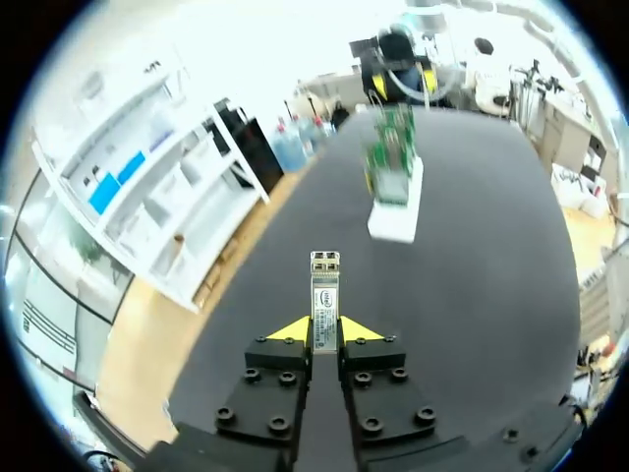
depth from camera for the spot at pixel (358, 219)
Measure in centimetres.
About 38.5 cm.
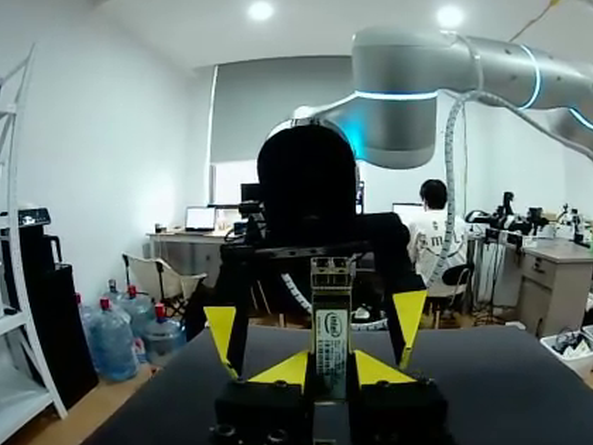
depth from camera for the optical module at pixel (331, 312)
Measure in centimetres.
About 12.5 cm.
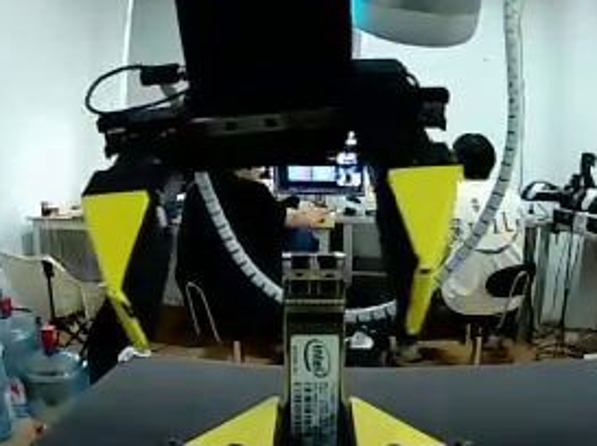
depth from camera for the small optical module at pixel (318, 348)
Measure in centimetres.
About 12.8 cm.
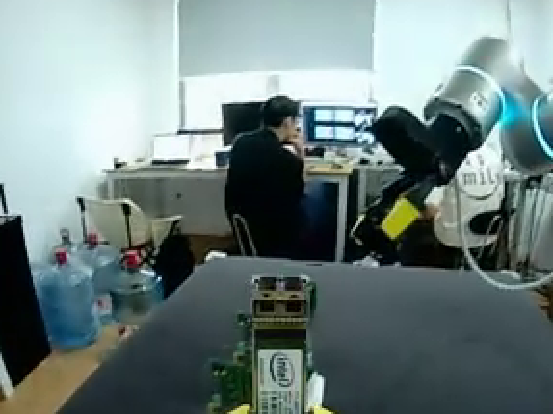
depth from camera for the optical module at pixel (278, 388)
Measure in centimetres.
About 11.9 cm.
